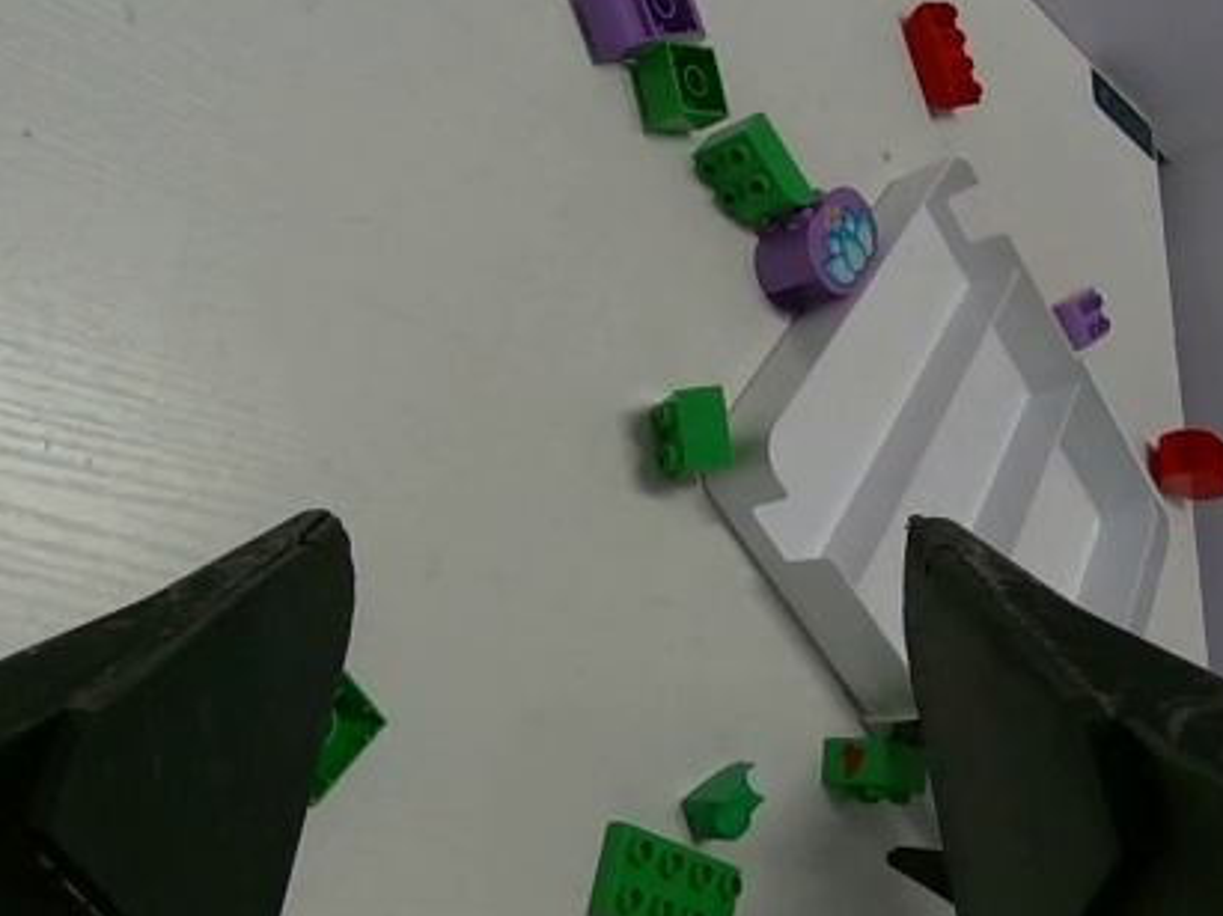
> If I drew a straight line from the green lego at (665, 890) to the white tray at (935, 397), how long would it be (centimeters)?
Approximately 28.9 cm
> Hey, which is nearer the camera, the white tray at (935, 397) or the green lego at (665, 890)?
The green lego
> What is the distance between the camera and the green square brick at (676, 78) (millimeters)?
Approximately 493 mm
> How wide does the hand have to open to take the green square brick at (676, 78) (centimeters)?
Approximately 3.6 cm
